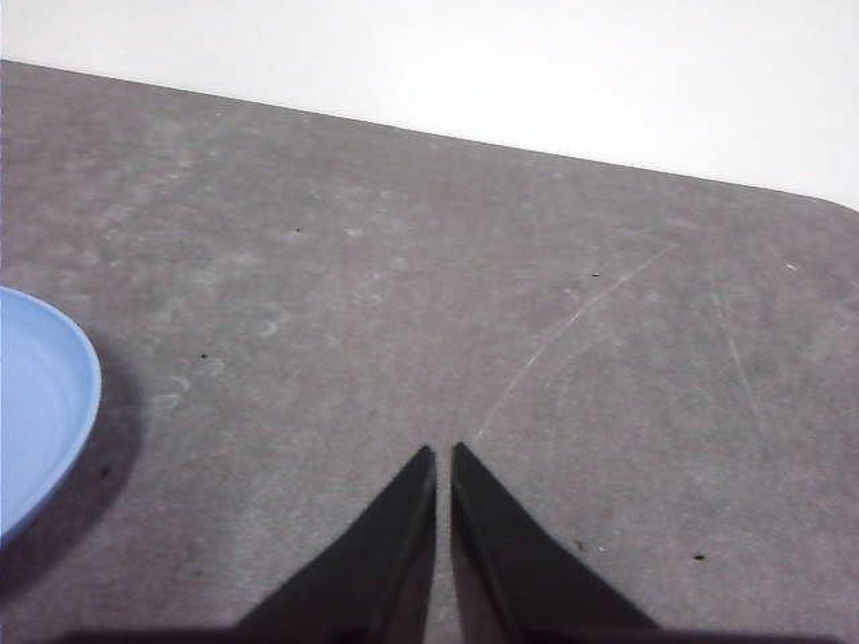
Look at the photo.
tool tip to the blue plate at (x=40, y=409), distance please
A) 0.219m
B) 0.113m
A
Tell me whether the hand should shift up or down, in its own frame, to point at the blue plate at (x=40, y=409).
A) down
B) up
A
